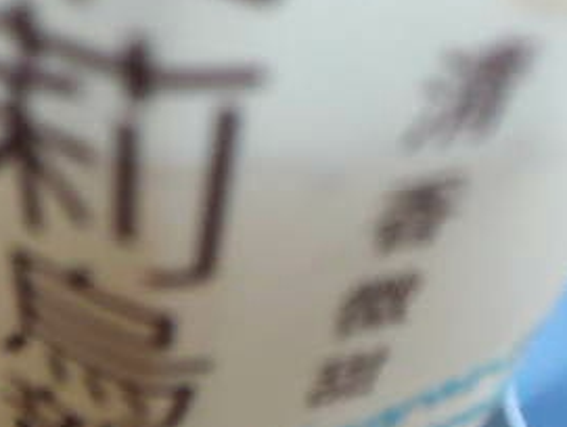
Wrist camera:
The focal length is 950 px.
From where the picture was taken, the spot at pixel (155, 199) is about 49 mm away.
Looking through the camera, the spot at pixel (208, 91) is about 45 mm away.
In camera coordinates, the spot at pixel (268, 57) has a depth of 45 mm.
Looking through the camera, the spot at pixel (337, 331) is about 58 mm away.
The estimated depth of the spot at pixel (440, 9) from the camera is 47 mm.
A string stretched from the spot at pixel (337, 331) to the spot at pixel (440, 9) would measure 21 mm.
